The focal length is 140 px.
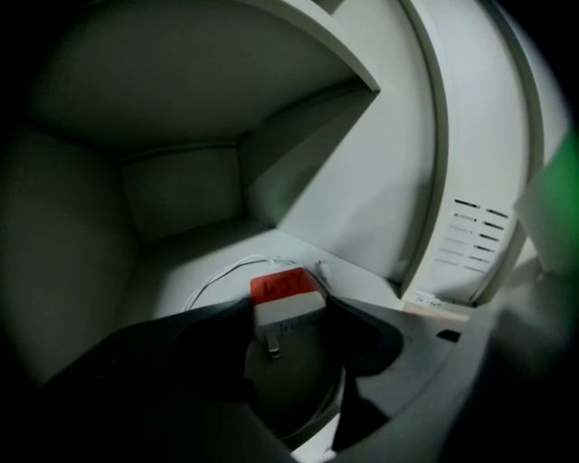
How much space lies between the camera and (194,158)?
27.0 centimetres

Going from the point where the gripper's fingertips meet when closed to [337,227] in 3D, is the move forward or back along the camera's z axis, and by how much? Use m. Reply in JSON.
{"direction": "forward", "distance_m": 0.060}

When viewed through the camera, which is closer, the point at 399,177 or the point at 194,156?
the point at 399,177

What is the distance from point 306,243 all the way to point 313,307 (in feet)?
0.46

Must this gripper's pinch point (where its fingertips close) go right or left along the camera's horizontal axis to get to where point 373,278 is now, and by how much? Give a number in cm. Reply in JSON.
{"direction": "right", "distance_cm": 8.9}

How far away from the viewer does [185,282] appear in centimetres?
14.9

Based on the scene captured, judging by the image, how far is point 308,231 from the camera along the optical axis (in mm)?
214

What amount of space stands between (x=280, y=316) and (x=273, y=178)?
0.22m

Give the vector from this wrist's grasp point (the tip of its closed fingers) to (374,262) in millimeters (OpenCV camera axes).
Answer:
(91, -17, 31)

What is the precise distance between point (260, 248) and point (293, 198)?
0.10 meters

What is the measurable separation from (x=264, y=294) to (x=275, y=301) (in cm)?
1.1

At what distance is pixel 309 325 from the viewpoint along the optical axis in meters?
0.09

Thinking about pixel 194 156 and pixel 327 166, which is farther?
pixel 194 156

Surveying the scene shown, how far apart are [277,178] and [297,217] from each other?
8.0 centimetres

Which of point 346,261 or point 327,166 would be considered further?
point 346,261

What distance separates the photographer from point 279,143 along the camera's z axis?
7.95 inches

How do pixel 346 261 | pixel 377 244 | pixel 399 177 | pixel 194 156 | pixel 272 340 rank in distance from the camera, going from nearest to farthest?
pixel 272 340
pixel 399 177
pixel 377 244
pixel 346 261
pixel 194 156

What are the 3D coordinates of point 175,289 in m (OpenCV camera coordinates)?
(-0.145, 0.075, 0.136)

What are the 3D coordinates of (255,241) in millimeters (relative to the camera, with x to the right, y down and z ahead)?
(-61, 19, 242)

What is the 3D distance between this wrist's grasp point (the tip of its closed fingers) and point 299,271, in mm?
19

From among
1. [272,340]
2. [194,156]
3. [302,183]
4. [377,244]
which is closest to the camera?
[272,340]

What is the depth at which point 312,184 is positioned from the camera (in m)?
0.18

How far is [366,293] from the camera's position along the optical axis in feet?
0.40

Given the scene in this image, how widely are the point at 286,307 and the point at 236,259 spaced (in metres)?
0.13

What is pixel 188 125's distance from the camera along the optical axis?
0.15 meters

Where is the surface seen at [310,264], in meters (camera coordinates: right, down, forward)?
(0.028, 0.044, 0.175)

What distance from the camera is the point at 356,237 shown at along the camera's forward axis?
0.15 m
